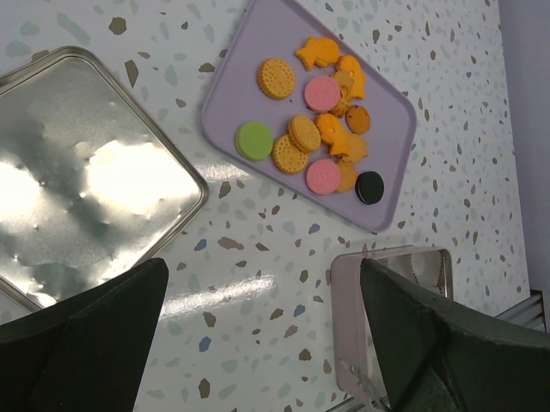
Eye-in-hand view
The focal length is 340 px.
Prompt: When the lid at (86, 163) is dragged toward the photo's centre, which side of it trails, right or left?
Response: left

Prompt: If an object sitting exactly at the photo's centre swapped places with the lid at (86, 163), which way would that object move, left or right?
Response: left

